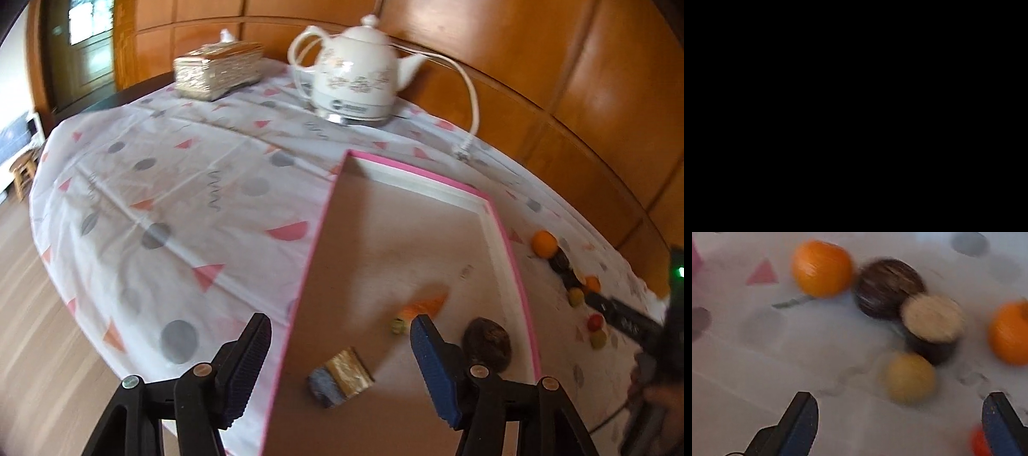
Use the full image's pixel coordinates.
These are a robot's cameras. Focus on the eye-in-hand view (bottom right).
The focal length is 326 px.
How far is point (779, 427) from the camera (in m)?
0.10
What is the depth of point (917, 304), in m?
0.18
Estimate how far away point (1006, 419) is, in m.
0.10
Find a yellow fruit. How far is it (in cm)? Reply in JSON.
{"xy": [910, 378], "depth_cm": 16.2}
